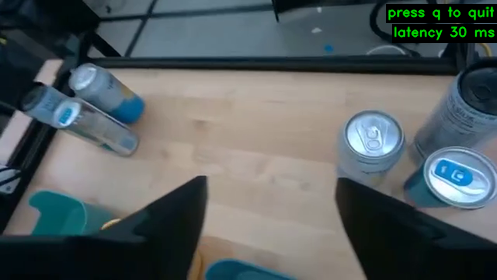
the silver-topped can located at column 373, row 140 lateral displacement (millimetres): right: 113
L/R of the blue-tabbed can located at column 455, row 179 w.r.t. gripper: right
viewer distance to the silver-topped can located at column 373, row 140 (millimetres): 250
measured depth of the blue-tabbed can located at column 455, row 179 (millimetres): 202
